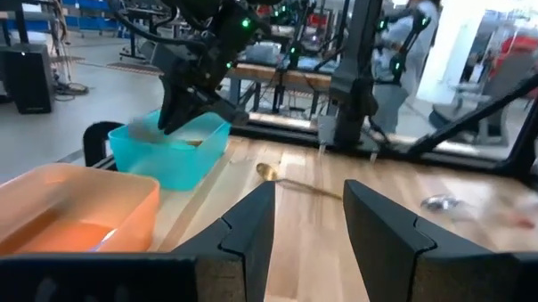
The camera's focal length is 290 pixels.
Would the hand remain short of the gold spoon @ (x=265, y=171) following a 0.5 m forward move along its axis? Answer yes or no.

No.

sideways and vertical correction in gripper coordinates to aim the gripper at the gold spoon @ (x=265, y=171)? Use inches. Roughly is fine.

Left by 2 in; down by 6 in.

